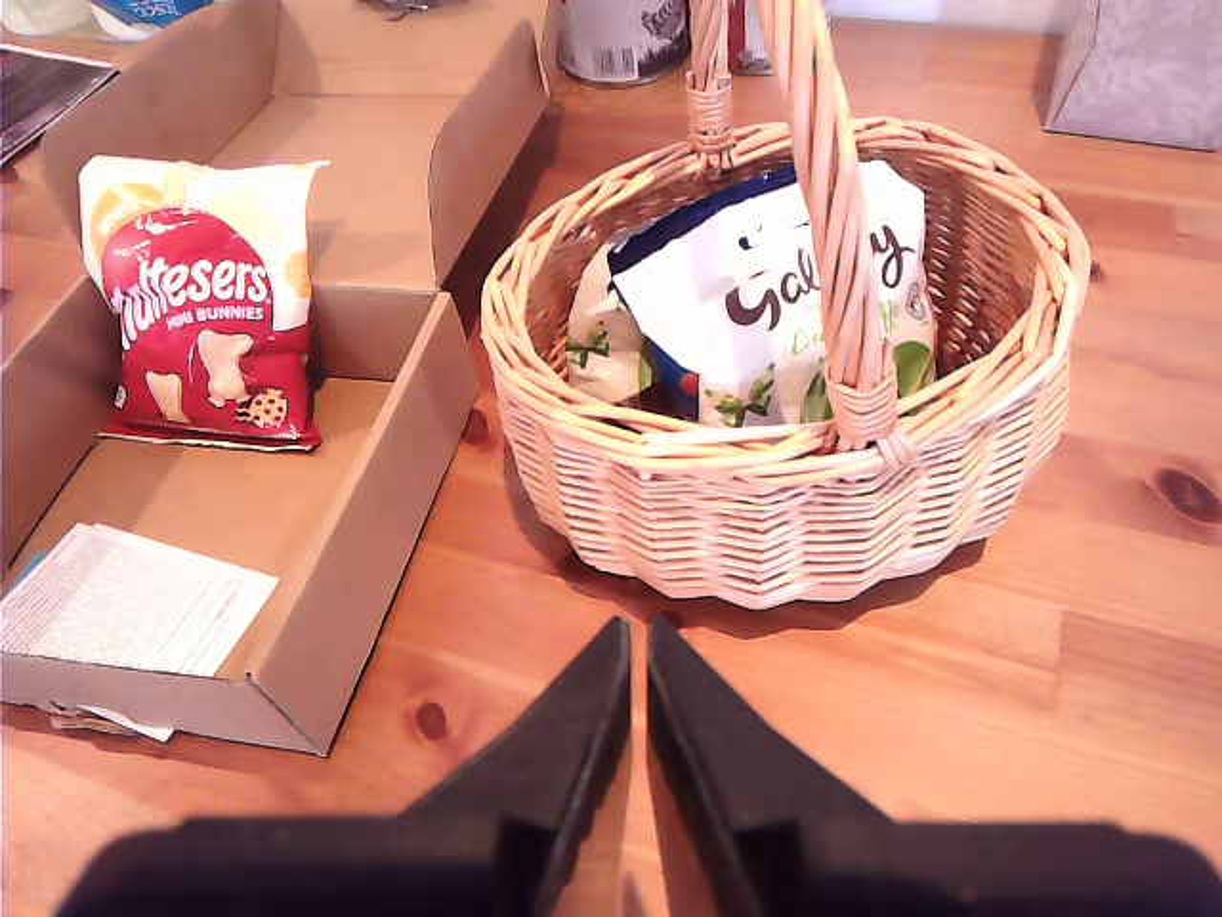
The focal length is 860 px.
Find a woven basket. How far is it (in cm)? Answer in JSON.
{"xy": [760, 516], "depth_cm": 28.9}
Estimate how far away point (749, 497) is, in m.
0.283
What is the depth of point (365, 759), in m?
0.337
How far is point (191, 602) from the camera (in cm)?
38.9
